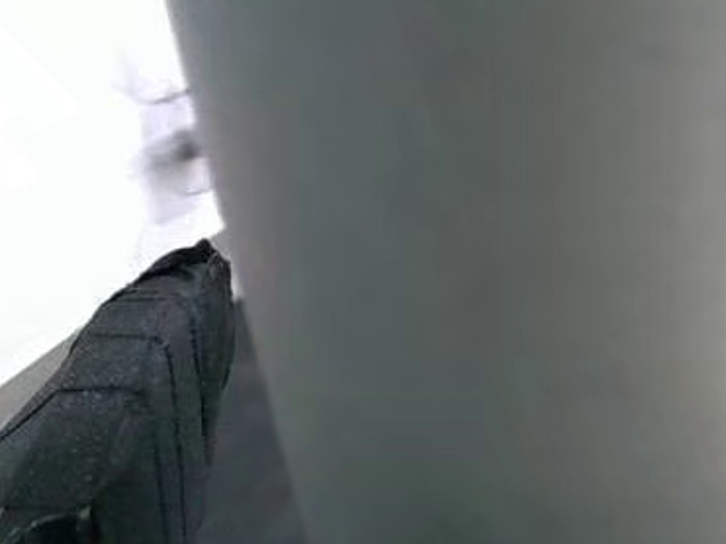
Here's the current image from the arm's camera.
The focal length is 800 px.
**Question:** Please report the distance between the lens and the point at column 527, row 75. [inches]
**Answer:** 1.6 inches

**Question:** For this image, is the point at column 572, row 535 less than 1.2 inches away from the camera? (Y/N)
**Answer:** N

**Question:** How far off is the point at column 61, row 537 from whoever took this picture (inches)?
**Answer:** 2.4 inches

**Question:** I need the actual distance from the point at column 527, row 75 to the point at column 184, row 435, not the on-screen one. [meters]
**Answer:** 0.052 meters

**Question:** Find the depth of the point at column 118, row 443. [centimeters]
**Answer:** 6.6 centimeters

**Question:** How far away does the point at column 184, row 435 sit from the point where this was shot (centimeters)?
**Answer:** 7.8 centimeters

